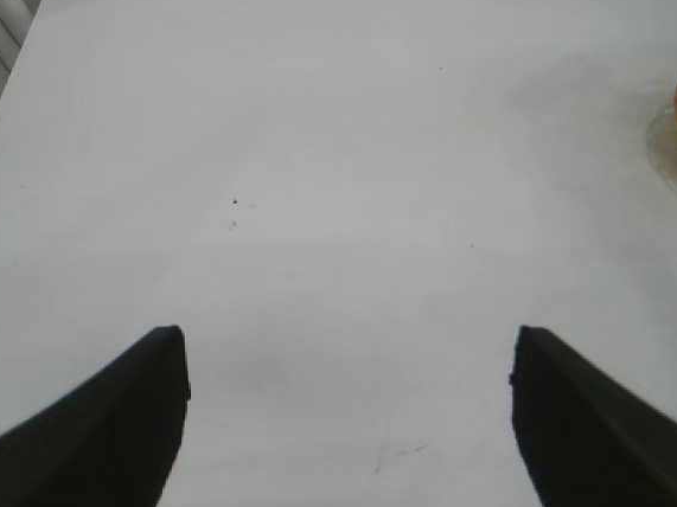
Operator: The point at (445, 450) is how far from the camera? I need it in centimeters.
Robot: 34 cm.
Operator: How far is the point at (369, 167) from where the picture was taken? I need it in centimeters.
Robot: 46 cm.
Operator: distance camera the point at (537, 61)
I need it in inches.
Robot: 20 in.
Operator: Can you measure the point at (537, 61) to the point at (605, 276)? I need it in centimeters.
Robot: 21 cm.
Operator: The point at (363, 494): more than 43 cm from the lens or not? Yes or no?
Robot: No.
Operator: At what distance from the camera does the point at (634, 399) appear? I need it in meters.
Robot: 0.09 m.
